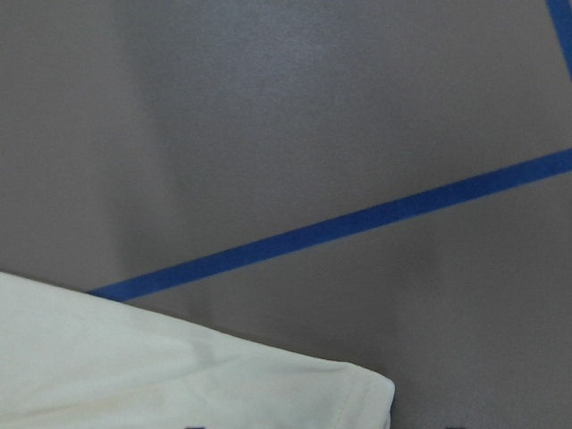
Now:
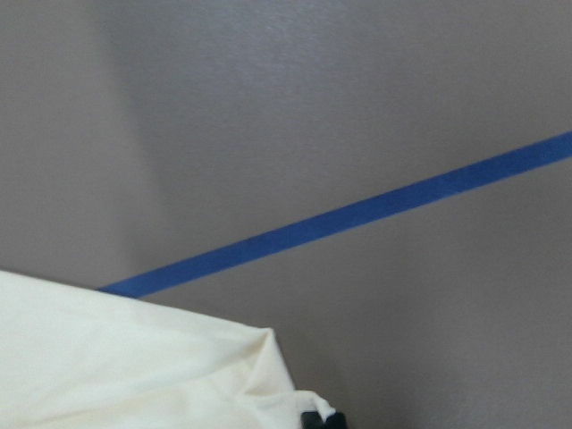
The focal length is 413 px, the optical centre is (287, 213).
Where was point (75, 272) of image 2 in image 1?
[67, 275]
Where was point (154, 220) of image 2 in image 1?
[143, 229]
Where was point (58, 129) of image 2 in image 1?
[59, 142]
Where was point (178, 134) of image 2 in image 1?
[169, 151]
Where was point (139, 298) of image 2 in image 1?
[127, 302]
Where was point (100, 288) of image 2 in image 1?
[90, 291]
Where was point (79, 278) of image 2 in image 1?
[71, 281]
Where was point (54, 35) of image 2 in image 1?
[60, 57]
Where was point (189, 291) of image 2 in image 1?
[172, 296]
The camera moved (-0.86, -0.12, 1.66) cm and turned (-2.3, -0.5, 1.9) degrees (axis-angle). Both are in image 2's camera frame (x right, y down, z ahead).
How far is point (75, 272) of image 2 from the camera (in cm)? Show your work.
Same point in image 1: (67, 275)
Lens distortion: small
Without the rotation = (67, 275) rotated by (2.3, 0.5, -1.9) degrees = (75, 265)
Shift in y = 265 - 272 = -7 px, too small to triangulate
Depth by eye ~ 19.4 cm
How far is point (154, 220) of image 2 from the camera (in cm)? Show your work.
Same point in image 1: (143, 229)
Lens distortion: small
Without the rotation = (143, 229) rotated by (2.3, 0.5, -1.9) degrees = (148, 217)
Shift in x = 148 - 154 = -6 px, too small to triangulate
Depth by eye ~ 18.9 cm
